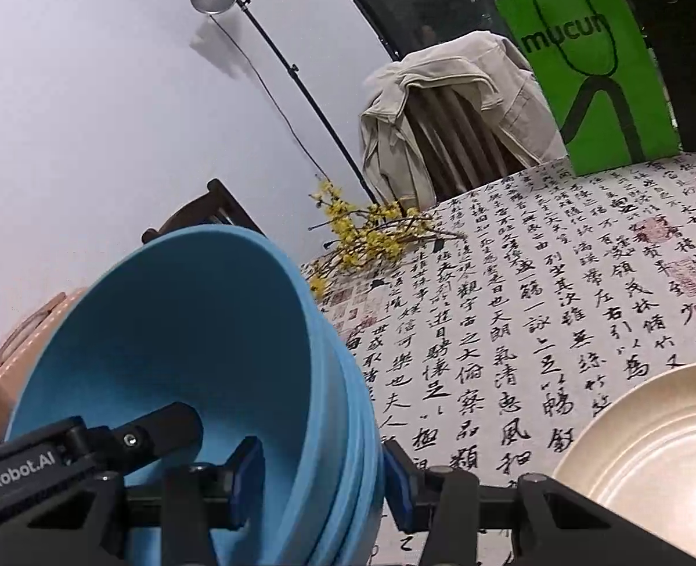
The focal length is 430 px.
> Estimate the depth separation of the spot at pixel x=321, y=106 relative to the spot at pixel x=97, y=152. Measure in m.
0.794 m
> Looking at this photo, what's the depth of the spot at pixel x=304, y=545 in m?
0.076 m
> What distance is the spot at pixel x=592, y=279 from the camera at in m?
0.373 m
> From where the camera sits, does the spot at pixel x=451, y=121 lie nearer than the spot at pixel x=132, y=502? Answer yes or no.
No
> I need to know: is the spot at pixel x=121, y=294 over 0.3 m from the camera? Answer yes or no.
No
